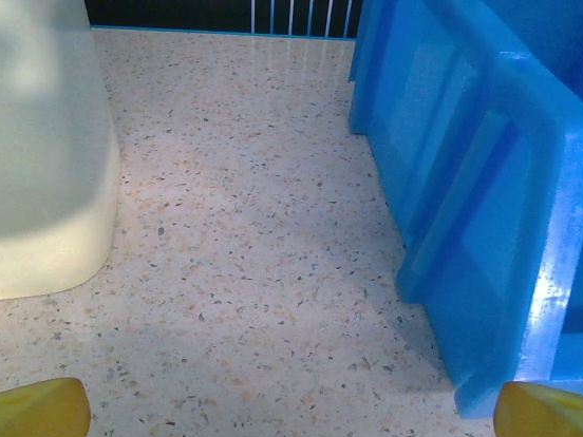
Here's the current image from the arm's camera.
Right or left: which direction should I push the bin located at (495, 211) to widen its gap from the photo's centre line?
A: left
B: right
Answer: B
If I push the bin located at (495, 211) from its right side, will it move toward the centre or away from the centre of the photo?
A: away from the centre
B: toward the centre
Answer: B
